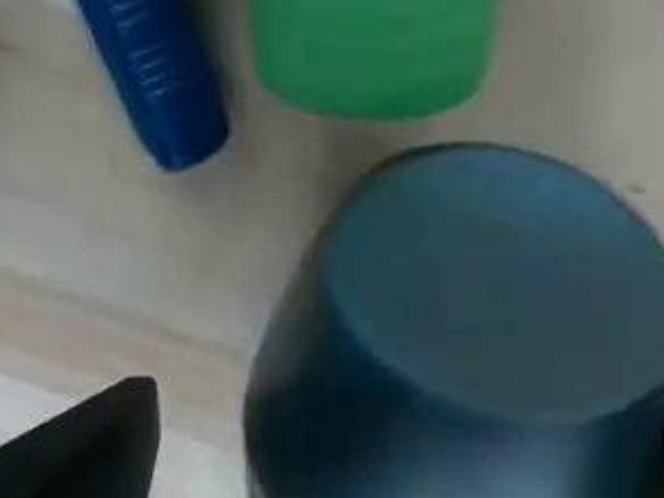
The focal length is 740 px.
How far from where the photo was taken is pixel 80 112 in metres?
0.097

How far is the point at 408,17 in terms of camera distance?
0.061 meters

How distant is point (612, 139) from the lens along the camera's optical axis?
0.088m

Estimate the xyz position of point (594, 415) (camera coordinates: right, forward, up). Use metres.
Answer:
(0.028, 0.078, -0.018)

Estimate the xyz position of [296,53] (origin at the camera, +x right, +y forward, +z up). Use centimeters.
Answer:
(-0.3, 6.5, 1.7)

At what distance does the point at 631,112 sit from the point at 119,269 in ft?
0.242

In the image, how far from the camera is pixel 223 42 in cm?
8.8

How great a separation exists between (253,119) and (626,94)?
44 mm

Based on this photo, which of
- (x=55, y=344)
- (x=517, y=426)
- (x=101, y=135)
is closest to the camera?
(x=517, y=426)

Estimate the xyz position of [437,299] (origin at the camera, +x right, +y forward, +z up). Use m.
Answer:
(0.011, 0.080, -0.005)

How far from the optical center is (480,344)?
7.9cm

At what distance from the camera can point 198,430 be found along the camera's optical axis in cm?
13.3

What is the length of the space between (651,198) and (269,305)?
55 mm

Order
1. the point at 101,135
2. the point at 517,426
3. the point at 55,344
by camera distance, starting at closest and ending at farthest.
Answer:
the point at 517,426 < the point at 101,135 < the point at 55,344

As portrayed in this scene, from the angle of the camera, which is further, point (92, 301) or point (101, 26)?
point (92, 301)

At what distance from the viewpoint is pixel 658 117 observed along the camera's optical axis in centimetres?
8.6

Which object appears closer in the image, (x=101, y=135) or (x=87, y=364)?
(x=101, y=135)

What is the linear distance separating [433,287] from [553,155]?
2.4 centimetres

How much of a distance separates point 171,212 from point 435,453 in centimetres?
5.0

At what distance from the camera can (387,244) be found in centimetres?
8.3

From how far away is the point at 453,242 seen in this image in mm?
84

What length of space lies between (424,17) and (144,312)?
0.238 ft

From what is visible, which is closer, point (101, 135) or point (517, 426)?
point (517, 426)
